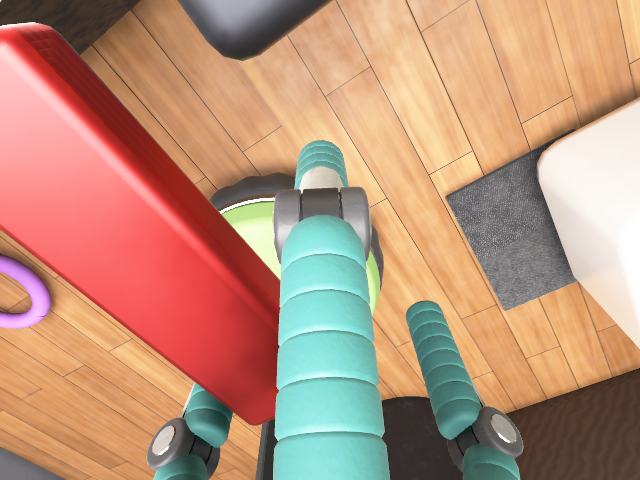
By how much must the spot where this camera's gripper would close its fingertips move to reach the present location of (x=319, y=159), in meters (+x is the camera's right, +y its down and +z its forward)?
(-0.002, -0.037, -0.034)

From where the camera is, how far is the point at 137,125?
8.0cm

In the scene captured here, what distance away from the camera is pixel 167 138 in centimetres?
101.5

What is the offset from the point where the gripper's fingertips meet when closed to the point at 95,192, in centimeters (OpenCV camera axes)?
(-4.6, -2.6, -5.6)

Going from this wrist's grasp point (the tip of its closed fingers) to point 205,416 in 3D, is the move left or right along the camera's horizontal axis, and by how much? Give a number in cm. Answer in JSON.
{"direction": "left", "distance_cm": 3.5}

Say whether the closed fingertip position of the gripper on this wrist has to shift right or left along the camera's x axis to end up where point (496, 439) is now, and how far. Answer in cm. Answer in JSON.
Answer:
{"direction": "right", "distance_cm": 4.4}

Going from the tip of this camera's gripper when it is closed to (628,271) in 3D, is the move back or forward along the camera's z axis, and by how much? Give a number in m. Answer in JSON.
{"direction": "forward", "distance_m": 0.629}

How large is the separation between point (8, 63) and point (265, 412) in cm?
10.0

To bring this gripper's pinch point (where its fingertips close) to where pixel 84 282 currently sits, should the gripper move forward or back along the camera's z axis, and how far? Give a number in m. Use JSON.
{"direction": "back", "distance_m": 0.045}

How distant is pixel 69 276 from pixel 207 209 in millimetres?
34

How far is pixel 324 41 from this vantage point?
895 mm

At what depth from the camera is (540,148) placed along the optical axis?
40.11 inches

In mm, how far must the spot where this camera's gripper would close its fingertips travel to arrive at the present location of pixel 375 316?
1268

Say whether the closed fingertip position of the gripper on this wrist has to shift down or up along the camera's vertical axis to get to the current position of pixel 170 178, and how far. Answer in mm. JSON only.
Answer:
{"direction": "up", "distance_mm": 29}

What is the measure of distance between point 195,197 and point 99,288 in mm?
30

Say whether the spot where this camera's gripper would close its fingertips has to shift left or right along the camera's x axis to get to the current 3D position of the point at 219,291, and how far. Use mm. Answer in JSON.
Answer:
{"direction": "left", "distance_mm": 25}

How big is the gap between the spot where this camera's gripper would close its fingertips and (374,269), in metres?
0.88

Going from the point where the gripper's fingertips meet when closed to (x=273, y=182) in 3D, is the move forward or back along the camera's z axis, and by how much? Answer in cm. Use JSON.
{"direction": "forward", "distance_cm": 83.4}

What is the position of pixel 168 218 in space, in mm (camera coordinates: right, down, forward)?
(-31, -4, 79)

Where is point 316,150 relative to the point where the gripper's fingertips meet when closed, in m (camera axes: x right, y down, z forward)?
(-0.003, -0.040, -0.029)
